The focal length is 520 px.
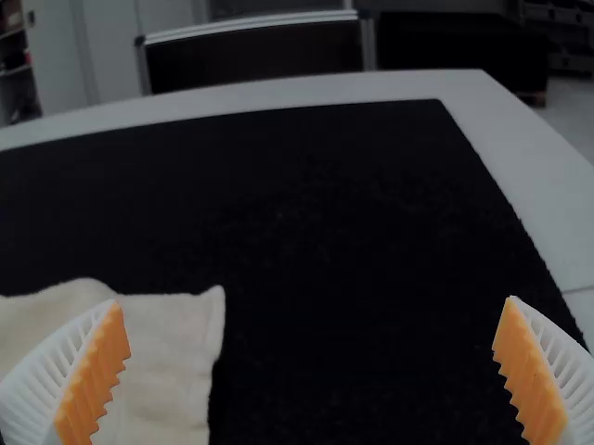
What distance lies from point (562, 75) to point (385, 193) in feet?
12.64

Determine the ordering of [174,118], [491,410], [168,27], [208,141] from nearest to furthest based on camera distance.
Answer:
1. [491,410]
2. [208,141]
3. [174,118]
4. [168,27]

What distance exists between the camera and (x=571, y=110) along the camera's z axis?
9.291ft

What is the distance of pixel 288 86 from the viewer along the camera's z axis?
1013mm

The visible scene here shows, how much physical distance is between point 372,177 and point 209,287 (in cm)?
25.2

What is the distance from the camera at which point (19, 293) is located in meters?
0.45

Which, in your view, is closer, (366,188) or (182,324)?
(182,324)

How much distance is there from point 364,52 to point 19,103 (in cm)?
362.1

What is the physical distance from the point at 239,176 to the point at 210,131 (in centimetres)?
19.7

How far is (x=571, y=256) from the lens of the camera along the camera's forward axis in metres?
0.44

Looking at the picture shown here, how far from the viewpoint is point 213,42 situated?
1.55 meters

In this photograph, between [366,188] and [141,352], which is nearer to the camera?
[141,352]

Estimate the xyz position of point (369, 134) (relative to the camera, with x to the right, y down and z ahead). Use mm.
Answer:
(94, -138, 716)

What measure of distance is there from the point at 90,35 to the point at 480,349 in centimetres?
371.8

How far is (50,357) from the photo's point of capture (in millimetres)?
97

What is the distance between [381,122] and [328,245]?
0.34m

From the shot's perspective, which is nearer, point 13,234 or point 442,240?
point 442,240

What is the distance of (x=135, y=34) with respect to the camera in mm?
3249

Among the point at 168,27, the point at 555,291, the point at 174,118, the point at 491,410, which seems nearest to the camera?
the point at 491,410

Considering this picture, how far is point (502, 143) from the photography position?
0.68m

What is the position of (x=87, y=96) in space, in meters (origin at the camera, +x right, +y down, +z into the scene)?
(-1.656, -1.038, 3.490)

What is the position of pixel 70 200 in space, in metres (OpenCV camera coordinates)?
(-0.316, -0.042, 0.628)

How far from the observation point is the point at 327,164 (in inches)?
25.17
